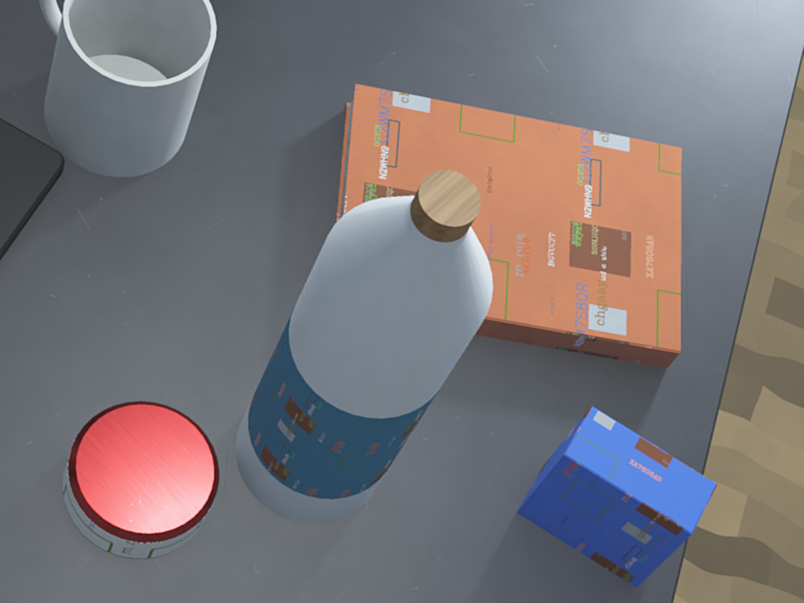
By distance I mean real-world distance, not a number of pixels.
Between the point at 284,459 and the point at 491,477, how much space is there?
15.8cm

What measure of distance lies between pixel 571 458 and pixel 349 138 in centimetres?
27.7

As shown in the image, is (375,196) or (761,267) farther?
(761,267)

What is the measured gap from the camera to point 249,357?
50.80 inches

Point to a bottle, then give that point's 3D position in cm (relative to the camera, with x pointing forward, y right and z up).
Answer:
[366,350], at (105.7, -1.7, -2.4)

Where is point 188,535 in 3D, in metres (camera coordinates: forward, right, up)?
(1.209, -0.119, -0.131)

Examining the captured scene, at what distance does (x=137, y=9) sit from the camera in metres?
1.313

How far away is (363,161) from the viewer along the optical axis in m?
1.344

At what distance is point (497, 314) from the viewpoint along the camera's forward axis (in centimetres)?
131.9

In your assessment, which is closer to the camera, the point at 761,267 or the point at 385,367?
the point at 385,367

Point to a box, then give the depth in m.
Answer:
[616,498], 1.217 m

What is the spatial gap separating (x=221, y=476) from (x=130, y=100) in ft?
0.734

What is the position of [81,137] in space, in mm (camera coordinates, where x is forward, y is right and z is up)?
(1294, -192, 98)

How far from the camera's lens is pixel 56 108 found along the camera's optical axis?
4.250 ft

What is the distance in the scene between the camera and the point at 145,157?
1.309 meters

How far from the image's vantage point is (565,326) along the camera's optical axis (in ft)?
4.354

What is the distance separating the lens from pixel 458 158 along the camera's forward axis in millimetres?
1362

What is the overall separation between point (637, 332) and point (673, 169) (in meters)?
0.125
